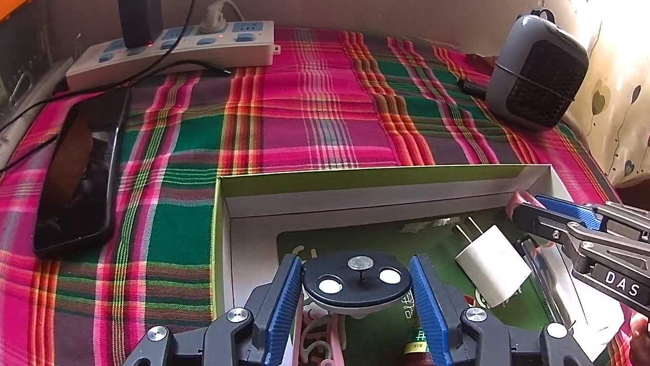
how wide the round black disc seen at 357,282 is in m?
Around 0.044 meters
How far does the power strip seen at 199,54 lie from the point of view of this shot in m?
Around 0.223 meters
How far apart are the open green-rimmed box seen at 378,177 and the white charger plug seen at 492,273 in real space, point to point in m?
Around 0.084 meters
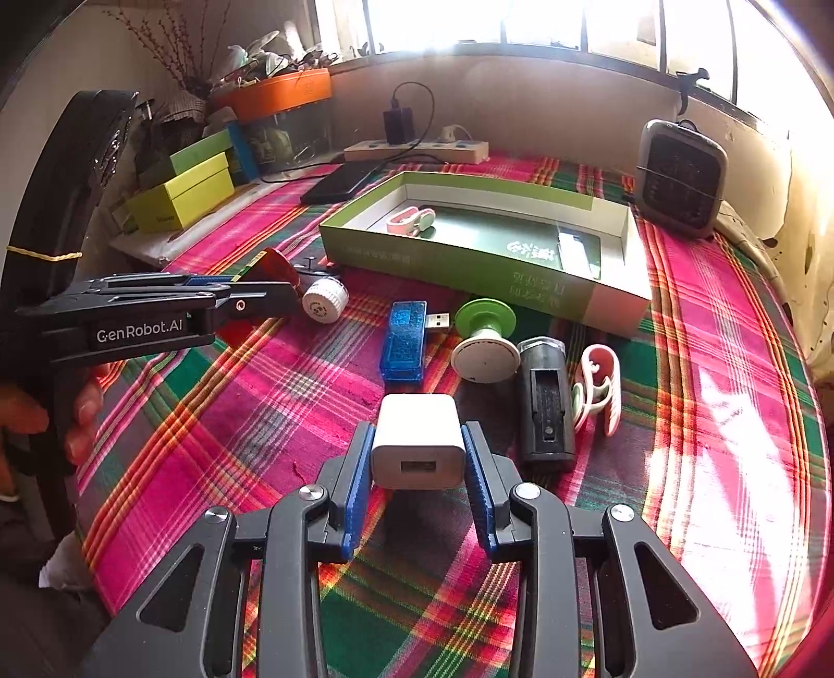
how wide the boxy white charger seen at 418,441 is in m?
Around 0.031 meters
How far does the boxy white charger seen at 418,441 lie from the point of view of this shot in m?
Around 0.106 meters
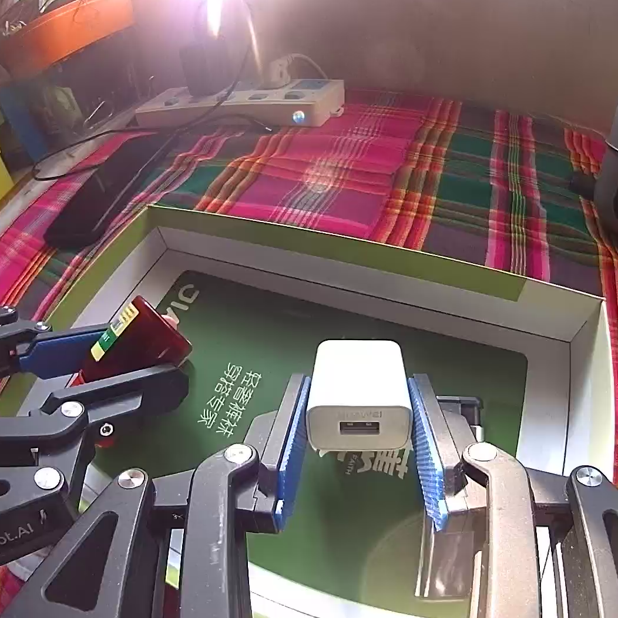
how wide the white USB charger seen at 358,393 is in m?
Around 0.031 meters
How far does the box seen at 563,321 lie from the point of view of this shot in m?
Around 0.143 meters
